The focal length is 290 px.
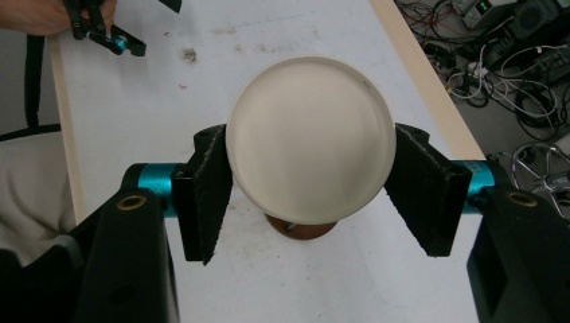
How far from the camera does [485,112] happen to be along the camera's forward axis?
123.4 cm

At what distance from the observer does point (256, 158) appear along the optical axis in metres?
0.100

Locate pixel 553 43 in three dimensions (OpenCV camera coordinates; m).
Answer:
(1.174, -0.513, 1.274)

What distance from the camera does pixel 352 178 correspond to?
99mm

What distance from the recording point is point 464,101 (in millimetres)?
1238

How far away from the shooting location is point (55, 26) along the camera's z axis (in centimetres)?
36.2

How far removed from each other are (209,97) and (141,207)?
0.373 metres

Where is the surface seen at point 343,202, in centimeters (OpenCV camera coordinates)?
(2.0, 1.4, 9.9)

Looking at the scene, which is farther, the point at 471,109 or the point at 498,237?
the point at 471,109

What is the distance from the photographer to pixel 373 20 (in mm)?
520

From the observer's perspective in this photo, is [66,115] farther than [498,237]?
Yes

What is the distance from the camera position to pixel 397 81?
1.582ft

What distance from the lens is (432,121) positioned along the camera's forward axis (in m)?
0.465

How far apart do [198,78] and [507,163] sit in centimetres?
121.3

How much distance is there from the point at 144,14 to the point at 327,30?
294 mm

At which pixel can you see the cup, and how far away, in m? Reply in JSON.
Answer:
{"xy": [309, 137], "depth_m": 0.100}

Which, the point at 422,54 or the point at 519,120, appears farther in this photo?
the point at 519,120

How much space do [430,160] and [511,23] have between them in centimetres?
163.7
